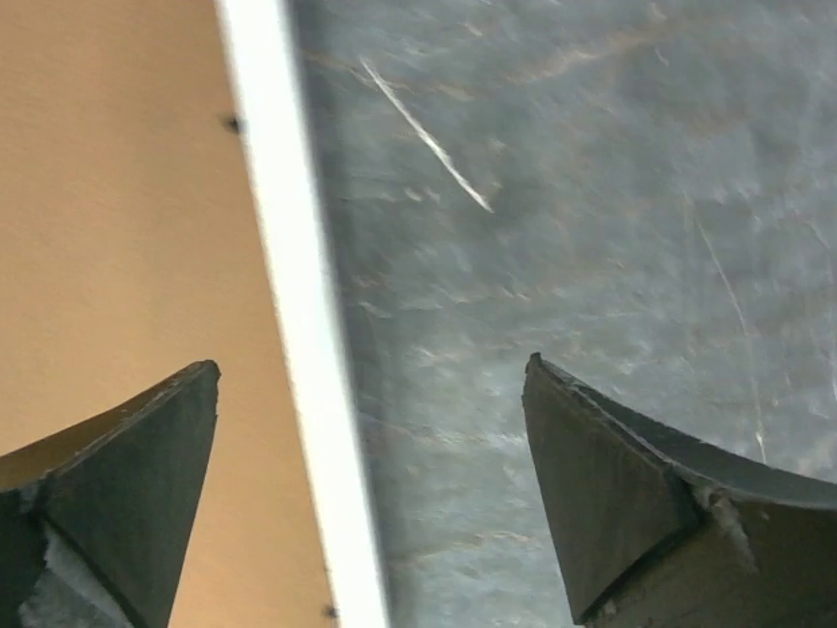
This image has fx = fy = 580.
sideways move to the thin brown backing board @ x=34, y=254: Left 4.7 in
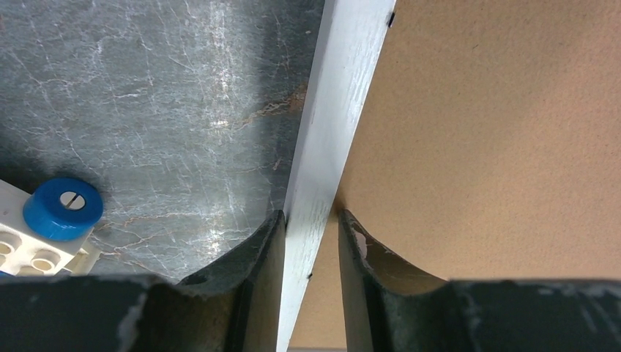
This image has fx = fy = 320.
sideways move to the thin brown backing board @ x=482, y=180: Right 3.2 in
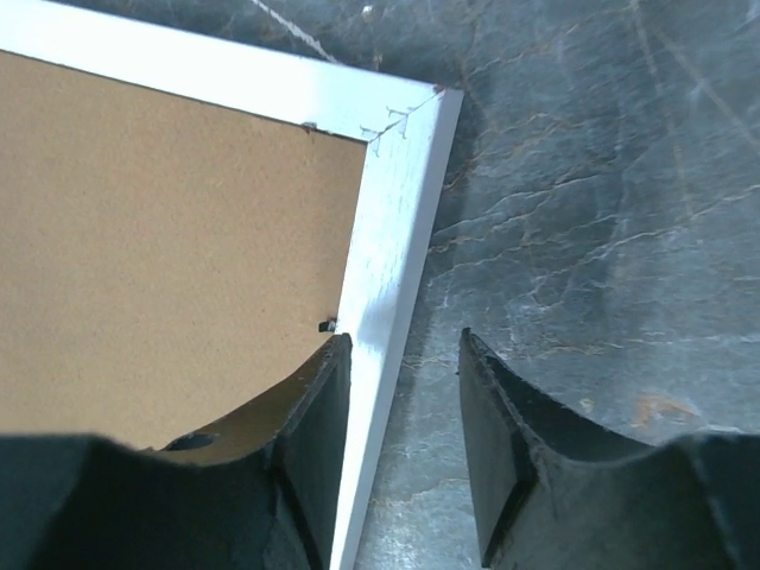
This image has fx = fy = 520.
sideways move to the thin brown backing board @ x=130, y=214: Left 4.2 in
